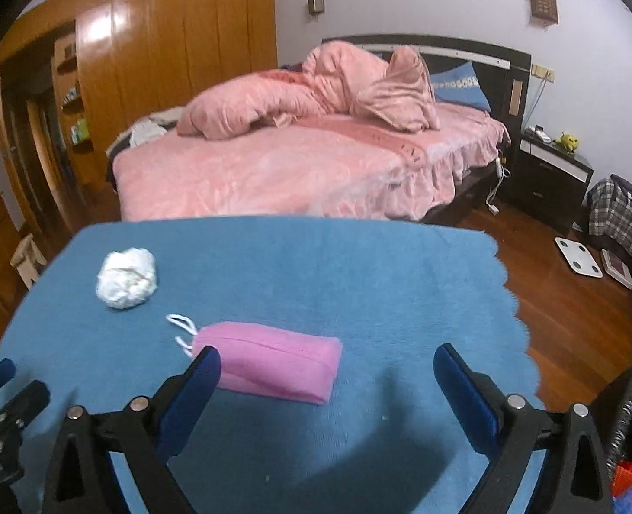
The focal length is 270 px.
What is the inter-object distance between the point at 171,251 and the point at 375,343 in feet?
0.70

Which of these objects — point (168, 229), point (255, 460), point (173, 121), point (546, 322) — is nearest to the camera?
point (255, 460)

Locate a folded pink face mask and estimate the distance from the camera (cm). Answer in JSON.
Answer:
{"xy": [275, 368], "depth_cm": 12.4}

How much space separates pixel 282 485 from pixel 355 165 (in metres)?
0.57

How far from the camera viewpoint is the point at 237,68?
2493 mm

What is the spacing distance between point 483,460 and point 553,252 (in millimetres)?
1462

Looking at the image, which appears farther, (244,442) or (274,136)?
(274,136)

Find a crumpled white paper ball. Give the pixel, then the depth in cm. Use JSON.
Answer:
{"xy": [127, 277], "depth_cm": 17.4}

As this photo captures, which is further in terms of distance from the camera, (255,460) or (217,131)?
(217,131)

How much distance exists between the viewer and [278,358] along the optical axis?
0.418 feet

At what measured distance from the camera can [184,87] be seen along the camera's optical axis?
221.2 cm

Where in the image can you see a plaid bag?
(626, 218)

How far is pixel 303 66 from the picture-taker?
1.08 metres

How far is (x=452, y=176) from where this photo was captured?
0.83 meters

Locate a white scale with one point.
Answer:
(579, 257)

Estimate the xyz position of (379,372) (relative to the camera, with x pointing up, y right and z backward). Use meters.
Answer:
(-0.068, 0.037, -0.144)

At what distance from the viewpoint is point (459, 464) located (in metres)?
0.09

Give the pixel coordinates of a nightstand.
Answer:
(552, 179)

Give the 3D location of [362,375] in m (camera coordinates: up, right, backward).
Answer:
(-0.069, 0.027, -0.144)

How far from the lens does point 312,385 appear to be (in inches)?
4.78

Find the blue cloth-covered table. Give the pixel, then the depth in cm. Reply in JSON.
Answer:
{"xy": [370, 279], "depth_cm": 20.2}

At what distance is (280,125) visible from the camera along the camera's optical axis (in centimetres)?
84.7

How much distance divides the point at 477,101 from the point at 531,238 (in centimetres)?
89.7
